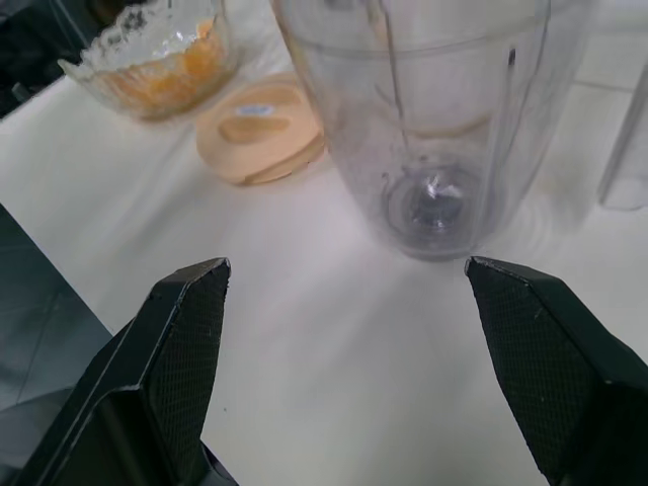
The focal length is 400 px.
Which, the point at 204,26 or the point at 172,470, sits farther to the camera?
the point at 204,26

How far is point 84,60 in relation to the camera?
1.457 feet

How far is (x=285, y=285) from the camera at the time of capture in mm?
270

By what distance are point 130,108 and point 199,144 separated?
0.414 feet

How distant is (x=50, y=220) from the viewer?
0.393 m

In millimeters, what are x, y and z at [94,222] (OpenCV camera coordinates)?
(-210, -19, 371)

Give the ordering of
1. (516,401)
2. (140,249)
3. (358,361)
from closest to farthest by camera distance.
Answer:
(516,401)
(358,361)
(140,249)

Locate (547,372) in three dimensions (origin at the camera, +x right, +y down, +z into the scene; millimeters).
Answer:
(39, 22, 67)

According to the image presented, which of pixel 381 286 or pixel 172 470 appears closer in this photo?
pixel 172 470

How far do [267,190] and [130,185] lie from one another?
0.152m

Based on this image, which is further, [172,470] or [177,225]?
[177,225]

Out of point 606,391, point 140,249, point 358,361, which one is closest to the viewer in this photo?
point 606,391

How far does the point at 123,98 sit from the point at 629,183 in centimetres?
44.1

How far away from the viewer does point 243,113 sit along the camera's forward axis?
0.359 m

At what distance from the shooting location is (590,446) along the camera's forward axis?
0.193ft

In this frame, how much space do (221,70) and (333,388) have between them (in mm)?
361

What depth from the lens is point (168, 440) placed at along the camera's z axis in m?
0.061

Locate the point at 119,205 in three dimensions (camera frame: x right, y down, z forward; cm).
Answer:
(-18.7, -3.5, 37.4)

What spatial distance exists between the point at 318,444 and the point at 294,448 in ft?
0.045

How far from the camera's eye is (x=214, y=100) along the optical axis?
0.429 meters

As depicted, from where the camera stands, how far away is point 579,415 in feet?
0.198

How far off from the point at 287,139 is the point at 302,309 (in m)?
0.150

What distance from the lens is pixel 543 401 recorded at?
6.8 centimetres
